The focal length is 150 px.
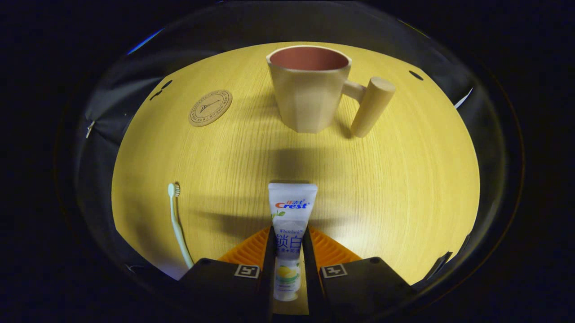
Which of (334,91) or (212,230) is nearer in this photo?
(334,91)

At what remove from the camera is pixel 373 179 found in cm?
14.5

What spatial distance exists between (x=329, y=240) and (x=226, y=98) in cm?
27.3

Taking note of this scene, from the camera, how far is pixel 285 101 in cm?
13.0

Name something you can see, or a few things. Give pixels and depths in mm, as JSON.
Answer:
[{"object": "wooden desktop", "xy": [404, 188], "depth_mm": 136}, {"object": "round cork coaster", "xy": [210, 107], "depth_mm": 212}, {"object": "faceted cup", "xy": [310, 89], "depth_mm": 104}, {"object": "toothpaste tube", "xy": [289, 229], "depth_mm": 117}]

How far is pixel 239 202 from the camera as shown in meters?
0.157

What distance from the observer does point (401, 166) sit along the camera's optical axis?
14.4 cm

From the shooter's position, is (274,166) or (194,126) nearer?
(274,166)

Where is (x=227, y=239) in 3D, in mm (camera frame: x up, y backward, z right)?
(-103, -143, -73)

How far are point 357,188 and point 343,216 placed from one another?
0.038 metres

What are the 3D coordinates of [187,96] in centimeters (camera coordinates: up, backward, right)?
(18.1, -23.9, -23.5)

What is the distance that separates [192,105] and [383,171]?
1.149ft

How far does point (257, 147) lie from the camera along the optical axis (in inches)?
6.92

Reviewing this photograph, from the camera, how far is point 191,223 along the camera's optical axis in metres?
0.153

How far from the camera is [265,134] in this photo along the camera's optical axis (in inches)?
7.11

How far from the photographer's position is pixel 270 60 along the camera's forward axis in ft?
0.331

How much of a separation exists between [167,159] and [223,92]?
17.5cm

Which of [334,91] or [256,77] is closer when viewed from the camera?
[334,91]
